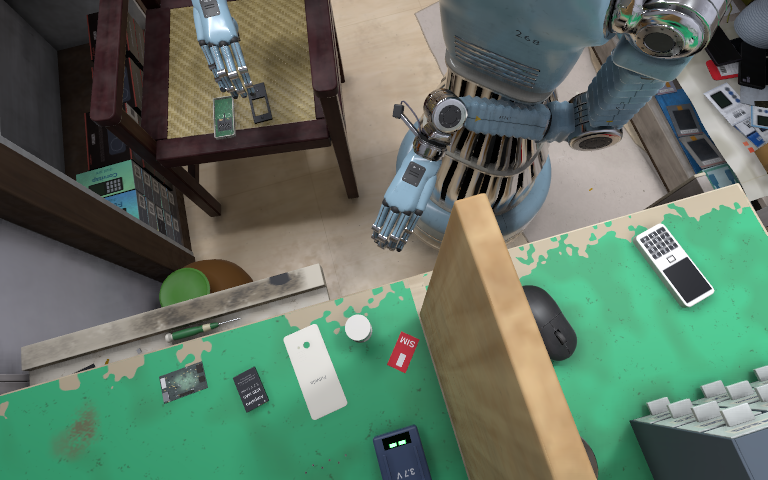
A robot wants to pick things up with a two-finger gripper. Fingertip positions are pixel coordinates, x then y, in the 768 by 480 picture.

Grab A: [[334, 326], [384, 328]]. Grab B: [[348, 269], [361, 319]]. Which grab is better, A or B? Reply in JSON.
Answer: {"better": "A", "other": "finger_hits_object"}

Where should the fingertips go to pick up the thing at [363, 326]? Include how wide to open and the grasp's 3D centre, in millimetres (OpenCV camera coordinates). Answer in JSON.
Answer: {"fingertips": [[345, 343], [374, 316]], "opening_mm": 54, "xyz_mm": [-33, 125, 610]}

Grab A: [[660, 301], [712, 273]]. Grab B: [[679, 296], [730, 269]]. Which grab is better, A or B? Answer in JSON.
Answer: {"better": "A", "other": "finger_hits_object"}

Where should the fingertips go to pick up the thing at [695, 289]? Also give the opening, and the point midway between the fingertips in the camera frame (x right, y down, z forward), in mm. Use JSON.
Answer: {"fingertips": [[649, 277], [690, 254]], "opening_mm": 72, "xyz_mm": [412, 37, 632]}

